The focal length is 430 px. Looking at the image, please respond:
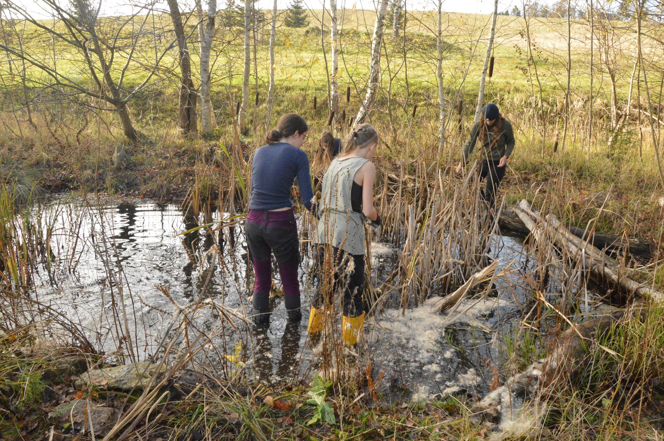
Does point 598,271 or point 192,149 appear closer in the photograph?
point 598,271

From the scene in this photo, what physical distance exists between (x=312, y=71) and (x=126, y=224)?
45.4 ft

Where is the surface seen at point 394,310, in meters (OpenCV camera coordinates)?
(0.60, 0.87, 4.17)

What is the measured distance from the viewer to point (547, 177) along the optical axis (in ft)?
26.7

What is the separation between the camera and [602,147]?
8.82 metres

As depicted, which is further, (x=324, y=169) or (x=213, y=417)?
(x=324, y=169)

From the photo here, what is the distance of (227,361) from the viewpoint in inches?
133

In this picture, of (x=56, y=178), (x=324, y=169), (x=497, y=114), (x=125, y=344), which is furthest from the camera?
(x=56, y=178)

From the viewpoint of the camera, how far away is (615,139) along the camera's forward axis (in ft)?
29.2

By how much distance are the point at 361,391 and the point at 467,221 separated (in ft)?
8.76

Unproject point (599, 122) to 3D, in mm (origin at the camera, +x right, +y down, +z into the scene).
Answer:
(6011, -2198, 9680)

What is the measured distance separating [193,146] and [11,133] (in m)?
4.30

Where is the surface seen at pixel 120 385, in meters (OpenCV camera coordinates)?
(-1.25, 0.97, 2.54)

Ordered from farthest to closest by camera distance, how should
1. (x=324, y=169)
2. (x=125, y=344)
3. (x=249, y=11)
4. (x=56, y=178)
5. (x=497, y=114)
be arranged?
1. (x=249, y=11)
2. (x=56, y=178)
3. (x=497, y=114)
4. (x=324, y=169)
5. (x=125, y=344)

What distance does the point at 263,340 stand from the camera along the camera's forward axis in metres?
3.66

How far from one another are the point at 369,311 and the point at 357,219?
78 centimetres

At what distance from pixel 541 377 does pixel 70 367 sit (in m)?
3.01

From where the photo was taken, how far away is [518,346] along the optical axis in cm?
332

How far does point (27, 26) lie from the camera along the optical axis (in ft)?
63.3

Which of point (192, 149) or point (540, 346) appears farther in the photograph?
point (192, 149)

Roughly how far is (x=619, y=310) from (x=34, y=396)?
387 centimetres

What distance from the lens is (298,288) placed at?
3.71 m

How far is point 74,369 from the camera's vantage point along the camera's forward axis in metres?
2.81
